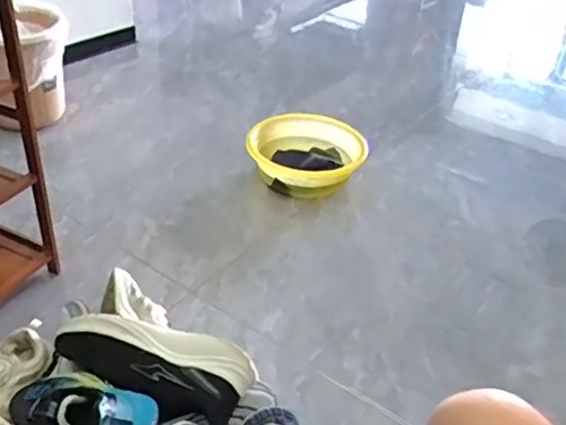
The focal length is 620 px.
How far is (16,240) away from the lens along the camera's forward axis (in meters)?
1.206

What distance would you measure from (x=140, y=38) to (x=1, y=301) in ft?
3.940

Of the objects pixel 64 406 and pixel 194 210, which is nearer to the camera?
pixel 64 406

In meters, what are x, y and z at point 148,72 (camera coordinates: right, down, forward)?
(-0.444, -0.463, 2.043)

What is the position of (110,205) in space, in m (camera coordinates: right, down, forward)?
(-0.390, -0.016, 1.398)

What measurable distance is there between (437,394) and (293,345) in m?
0.261

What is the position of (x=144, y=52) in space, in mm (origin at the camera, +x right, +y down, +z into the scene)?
(-460, -533, 2064)

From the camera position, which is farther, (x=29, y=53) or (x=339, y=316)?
(x=29, y=53)

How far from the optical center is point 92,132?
1.633 metres

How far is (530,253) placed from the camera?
4.657 ft

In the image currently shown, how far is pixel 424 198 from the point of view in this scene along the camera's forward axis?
1.484m

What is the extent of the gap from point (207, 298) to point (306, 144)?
55.0 cm

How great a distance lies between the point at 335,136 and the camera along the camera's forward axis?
156.5 centimetres

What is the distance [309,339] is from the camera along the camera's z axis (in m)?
1.129

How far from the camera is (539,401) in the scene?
1.086 m

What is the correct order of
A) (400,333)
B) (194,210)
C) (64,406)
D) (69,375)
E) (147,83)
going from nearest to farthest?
(64,406), (69,375), (400,333), (194,210), (147,83)

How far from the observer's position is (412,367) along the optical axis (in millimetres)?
1125

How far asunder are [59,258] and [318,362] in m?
0.546

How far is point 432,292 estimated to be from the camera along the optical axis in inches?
47.66

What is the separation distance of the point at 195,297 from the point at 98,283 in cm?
19.5

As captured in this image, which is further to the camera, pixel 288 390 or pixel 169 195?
pixel 169 195

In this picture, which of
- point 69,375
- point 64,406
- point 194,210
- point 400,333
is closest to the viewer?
point 64,406

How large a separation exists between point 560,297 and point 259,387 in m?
0.766
